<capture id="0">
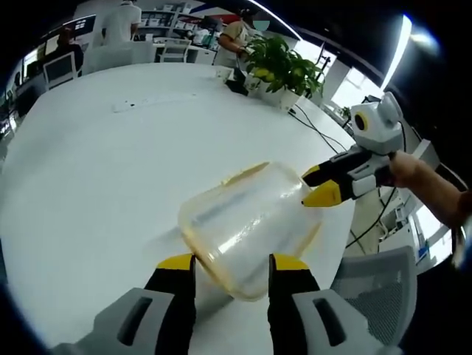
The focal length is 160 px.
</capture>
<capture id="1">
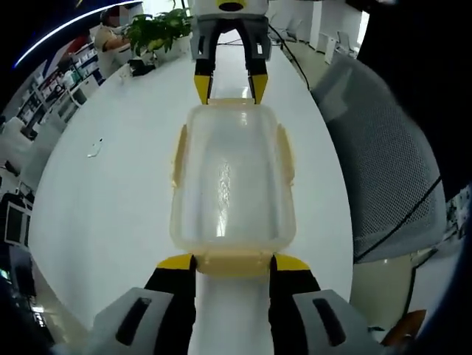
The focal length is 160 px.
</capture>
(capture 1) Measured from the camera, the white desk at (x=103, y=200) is 23.4 centimetres away.
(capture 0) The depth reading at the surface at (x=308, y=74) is 47.0 centimetres.
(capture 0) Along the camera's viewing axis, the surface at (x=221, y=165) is 27.9 centimetres out.
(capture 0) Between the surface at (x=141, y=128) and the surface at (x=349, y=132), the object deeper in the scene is the surface at (x=349, y=132).
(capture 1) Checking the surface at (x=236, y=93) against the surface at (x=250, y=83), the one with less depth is the surface at (x=250, y=83).
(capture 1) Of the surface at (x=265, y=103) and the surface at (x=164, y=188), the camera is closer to the surface at (x=164, y=188).
